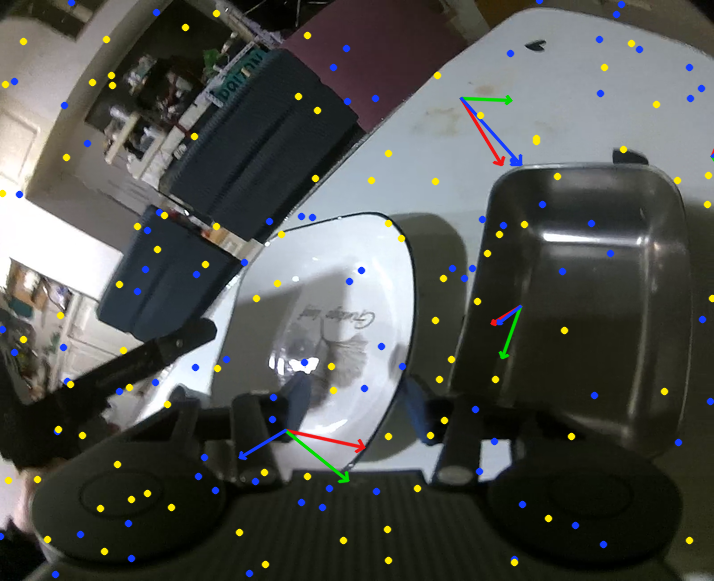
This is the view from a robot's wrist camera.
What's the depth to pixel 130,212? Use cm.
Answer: 179.1cm
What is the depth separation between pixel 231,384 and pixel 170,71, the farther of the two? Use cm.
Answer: 101.9cm
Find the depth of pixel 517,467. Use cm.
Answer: 5.6cm
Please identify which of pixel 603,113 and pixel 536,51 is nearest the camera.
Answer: pixel 603,113
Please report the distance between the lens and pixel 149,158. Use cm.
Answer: 141.2cm
